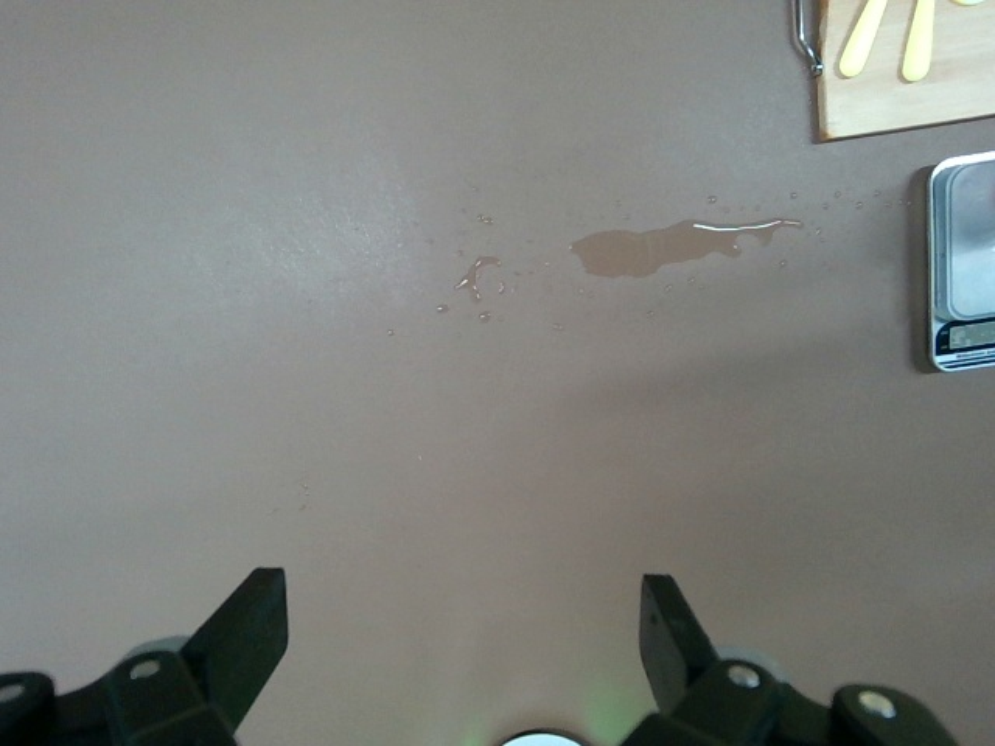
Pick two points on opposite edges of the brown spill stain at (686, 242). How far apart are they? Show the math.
Physical size ≈ 3.8 cm
Edges: (684, 221), (689, 259)
Size in pixels = sqrt((689 - 684)^2 + (259 - 221)^2) = 38 px
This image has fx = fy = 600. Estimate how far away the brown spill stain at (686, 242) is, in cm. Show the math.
Depth = focal length * physical size / size in pixels = 600 * 3.8 / 38 = 60.0 cm
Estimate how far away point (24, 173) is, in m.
0.57
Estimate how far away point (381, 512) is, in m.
0.65
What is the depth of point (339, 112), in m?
0.56
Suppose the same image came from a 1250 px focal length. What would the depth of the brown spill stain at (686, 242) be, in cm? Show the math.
Depth = focal length * physical size / size in pixels = 1250 * 3.8 / 38 = 125.0 cm
